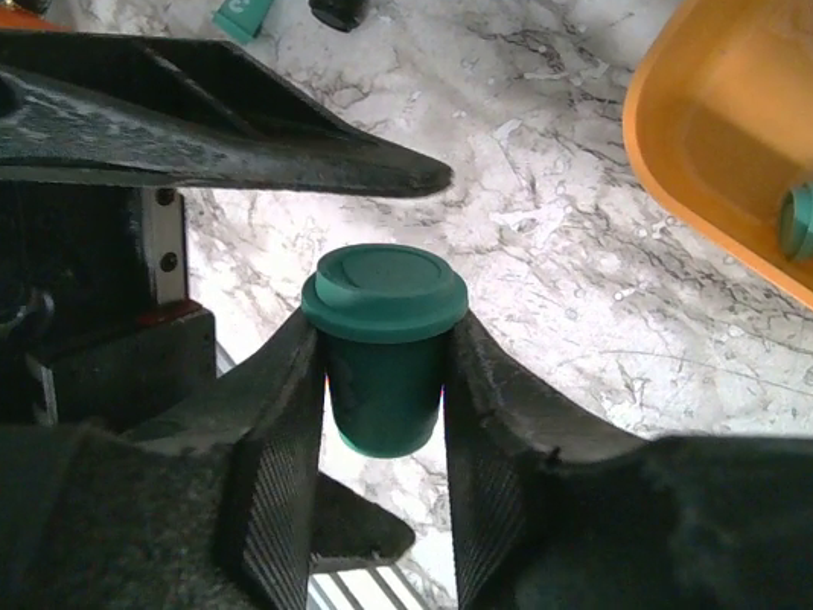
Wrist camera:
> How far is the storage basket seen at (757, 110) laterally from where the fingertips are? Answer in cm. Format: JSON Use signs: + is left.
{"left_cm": -17.8}
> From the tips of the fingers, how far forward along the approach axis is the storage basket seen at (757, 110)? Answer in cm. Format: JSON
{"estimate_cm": 15.0}
